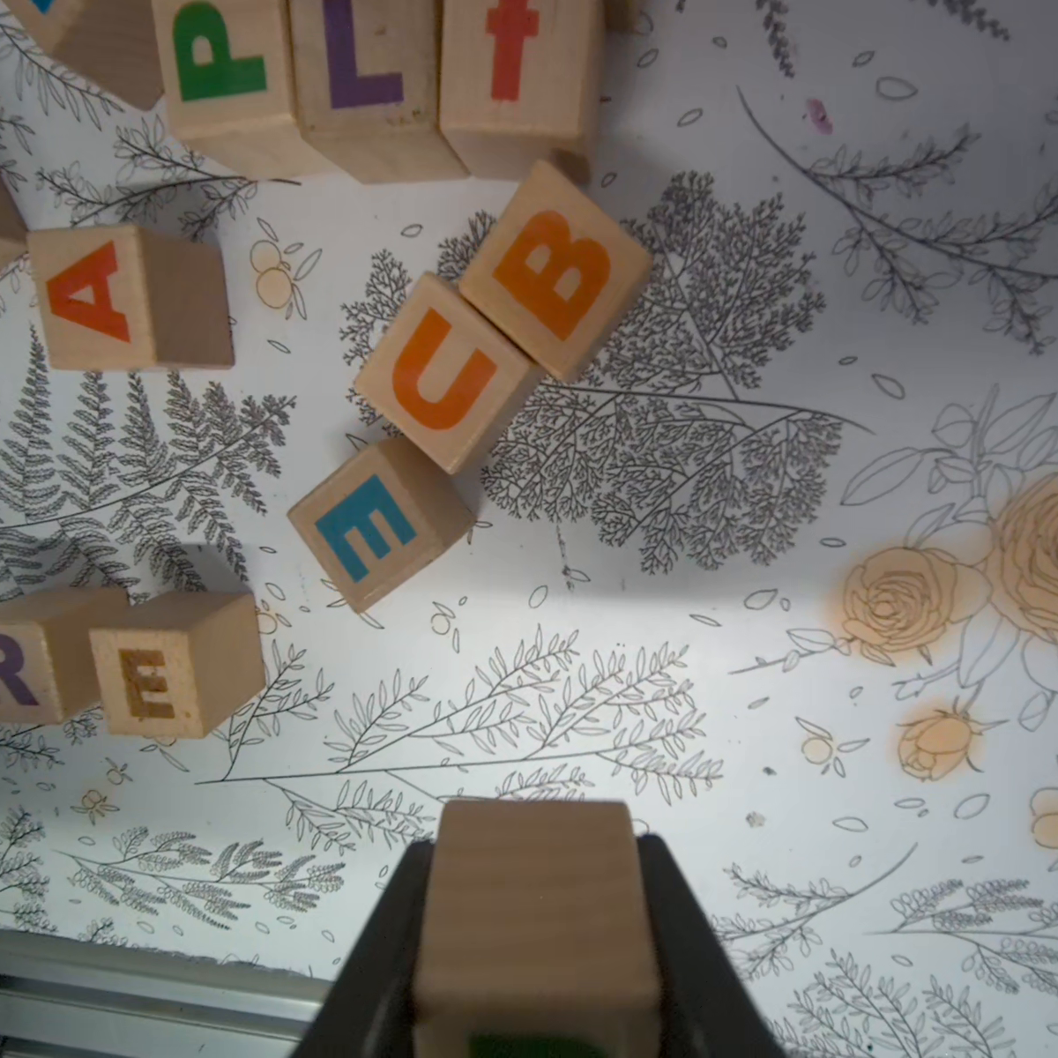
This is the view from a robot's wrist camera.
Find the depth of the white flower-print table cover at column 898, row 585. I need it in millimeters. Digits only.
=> 152
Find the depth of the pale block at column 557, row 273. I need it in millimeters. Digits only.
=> 121
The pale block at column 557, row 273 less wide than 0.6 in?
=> no
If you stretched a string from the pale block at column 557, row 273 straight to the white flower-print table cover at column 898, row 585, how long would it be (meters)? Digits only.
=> 0.112
